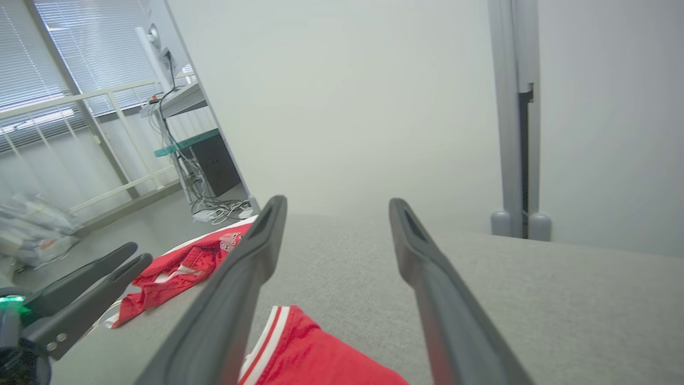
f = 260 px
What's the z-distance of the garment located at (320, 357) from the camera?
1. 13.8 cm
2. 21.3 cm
2
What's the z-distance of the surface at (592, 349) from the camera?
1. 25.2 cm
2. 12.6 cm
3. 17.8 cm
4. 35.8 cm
3
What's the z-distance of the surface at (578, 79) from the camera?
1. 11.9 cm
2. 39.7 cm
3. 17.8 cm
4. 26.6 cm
2
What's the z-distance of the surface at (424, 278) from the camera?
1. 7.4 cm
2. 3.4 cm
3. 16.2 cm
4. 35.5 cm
1
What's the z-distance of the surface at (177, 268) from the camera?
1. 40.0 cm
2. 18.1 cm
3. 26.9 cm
1
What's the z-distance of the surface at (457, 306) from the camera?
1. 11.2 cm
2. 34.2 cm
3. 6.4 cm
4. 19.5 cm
3
